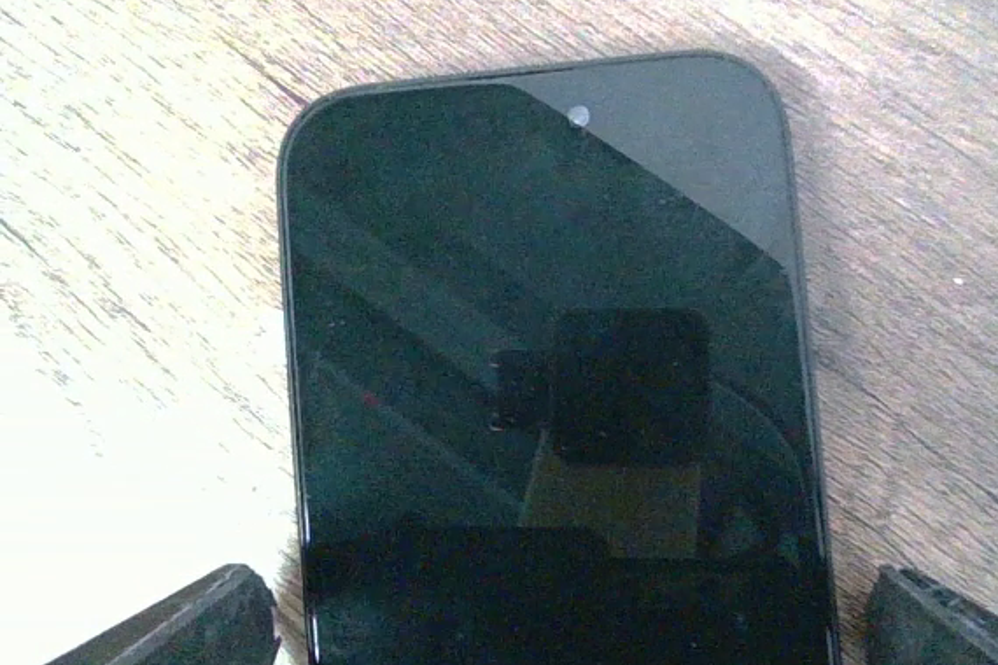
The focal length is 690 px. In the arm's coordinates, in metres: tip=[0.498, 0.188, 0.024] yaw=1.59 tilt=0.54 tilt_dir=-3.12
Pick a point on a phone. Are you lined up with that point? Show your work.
Phone: pixel (566, 536)
Spot straight below the gripper: (568, 608)
Offset right in the picture: about 0.000 m
Offset up in the picture: about 0.011 m
Picture right, in the arm's axes = (cos(yaw), sin(yaw)) = (cos(1.59), sin(1.59)) = (-0.019, 1.000)
Picture up, in the arm's axes = (-sin(yaw), cos(yaw)) = (-1.000, -0.019)
Move = offset right * picture right + offset up * picture up = 0.000 * (-0.019, 1.000) + 0.011 * (-1.000, -0.019) = (-0.011, 0.000) m
Goal = tip + move = (0.498, 0.188) + (-0.011, 0.000) = (0.487, 0.188) m
Distance to move = sqrt((-0.011)^2 + 0.000^2) = 0.011 m
Lined up (within 0.02 m)? 0.011 < 0.02, so yes
